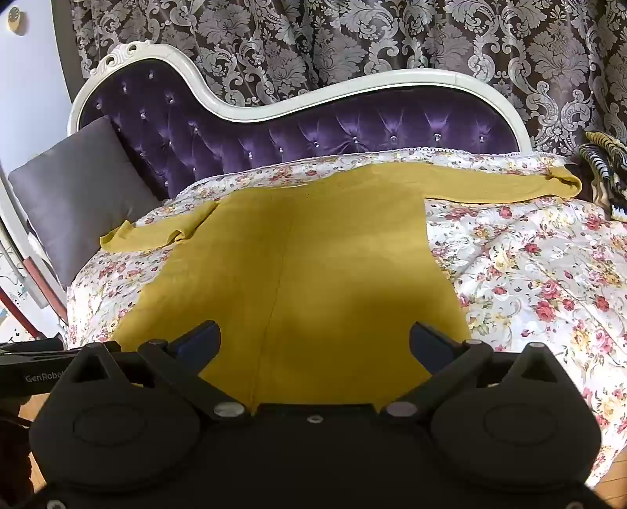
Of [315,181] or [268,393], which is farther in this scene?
[315,181]

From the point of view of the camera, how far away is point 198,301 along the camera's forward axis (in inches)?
12.80

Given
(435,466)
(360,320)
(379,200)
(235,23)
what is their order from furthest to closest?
(235,23)
(379,200)
(360,320)
(435,466)

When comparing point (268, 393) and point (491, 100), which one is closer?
point (268, 393)

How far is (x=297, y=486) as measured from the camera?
3.7cm

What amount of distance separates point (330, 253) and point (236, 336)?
0.492ft

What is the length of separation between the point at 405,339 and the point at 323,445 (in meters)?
0.204

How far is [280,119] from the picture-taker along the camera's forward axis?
2.171 feet

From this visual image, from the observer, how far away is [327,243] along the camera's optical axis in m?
0.372

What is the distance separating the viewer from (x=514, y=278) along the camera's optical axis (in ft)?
0.859

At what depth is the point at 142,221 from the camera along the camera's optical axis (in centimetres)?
63.5

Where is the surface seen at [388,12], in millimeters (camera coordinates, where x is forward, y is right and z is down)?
(420, 145, -498)

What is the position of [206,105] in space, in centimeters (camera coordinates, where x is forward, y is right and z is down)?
(70.6, -31.6, -43.4)

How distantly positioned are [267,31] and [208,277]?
0.589 metres

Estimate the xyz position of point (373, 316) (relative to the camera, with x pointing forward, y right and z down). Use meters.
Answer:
(0.262, 0.052, 0.054)

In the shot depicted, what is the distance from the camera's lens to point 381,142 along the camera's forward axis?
58.9 centimetres

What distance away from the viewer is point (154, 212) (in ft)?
2.129

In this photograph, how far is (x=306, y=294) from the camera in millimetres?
303

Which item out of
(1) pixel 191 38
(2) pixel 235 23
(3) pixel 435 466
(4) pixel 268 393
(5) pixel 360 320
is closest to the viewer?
(3) pixel 435 466

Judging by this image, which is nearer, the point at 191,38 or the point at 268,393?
the point at 268,393

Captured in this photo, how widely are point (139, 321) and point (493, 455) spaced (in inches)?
14.64

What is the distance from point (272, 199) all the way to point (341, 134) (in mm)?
233

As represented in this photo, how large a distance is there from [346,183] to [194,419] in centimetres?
50.1
